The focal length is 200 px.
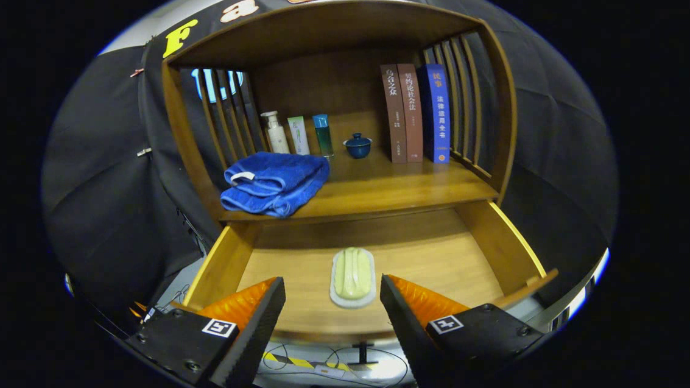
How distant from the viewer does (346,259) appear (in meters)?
0.333

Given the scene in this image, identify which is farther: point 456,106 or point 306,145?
point 306,145

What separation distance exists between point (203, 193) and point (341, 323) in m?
0.350

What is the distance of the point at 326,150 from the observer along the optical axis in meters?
0.534

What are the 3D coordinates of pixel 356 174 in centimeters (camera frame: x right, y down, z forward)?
(2.5, -4.8, 42.9)

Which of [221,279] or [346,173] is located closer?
[221,279]

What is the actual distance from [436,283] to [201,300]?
386 millimetres

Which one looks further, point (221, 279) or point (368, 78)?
point (368, 78)

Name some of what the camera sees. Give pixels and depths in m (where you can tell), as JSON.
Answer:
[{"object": "wooden drawer", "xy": [505, 244]}, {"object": "white pump bottle", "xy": [275, 132], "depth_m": 0.483}, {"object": "folded blue towel", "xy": [275, 182], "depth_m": 0.329}, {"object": "white oval dish", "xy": [352, 299], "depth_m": 0.274}, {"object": "teal bottle", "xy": [321, 134], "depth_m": 0.498}, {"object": "small blue lidded cup", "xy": [358, 145], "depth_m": 0.471}]

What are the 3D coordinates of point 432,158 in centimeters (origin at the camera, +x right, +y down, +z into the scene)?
(20.7, -9.6, 43.5)

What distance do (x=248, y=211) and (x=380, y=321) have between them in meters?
0.310

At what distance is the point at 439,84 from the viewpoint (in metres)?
0.325

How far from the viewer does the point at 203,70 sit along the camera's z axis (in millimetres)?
259

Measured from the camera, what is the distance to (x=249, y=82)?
464mm

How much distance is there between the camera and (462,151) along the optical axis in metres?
0.395

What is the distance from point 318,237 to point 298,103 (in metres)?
0.439

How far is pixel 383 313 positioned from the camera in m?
0.253

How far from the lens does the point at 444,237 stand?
0.372m
